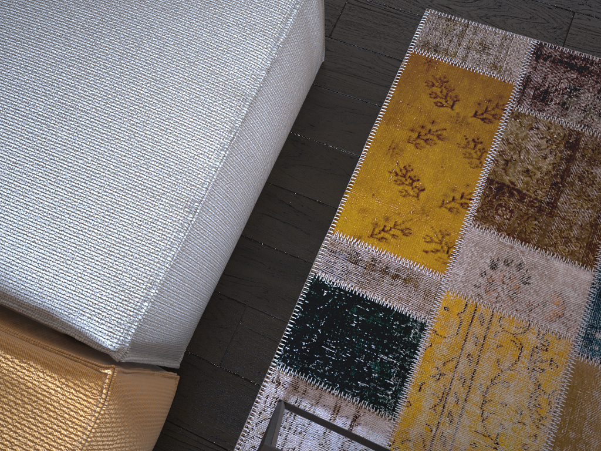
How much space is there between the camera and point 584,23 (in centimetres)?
138

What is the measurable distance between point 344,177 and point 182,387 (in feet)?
2.05

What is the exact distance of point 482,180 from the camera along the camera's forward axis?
4.12 feet

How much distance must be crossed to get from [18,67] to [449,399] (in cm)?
109

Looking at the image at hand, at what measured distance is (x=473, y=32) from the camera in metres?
1.38

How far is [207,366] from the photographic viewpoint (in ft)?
3.88

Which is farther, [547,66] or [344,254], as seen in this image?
[547,66]

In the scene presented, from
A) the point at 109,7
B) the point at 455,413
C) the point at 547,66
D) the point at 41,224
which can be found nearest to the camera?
the point at 41,224

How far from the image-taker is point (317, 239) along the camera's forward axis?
4.11ft

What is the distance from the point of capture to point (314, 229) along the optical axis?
1.26m

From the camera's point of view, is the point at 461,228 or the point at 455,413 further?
the point at 461,228

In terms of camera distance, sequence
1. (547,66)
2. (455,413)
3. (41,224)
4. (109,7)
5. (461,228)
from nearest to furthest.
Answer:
(41,224) → (109,7) → (455,413) → (461,228) → (547,66)

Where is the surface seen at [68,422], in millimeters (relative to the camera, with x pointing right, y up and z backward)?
(-363, -303, -814)

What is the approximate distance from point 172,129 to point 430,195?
63cm

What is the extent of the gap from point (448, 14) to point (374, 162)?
18.8 inches

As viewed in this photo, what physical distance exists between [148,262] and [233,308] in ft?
1.18

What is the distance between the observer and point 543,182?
4.08ft

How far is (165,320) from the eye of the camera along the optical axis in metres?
0.96

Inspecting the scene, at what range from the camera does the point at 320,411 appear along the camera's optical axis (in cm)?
113

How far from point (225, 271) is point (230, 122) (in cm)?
41

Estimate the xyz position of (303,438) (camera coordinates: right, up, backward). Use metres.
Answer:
(0.01, -0.45, -1.11)

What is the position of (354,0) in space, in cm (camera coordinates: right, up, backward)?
(15, 64, -145)

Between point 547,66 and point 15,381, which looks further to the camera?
point 547,66
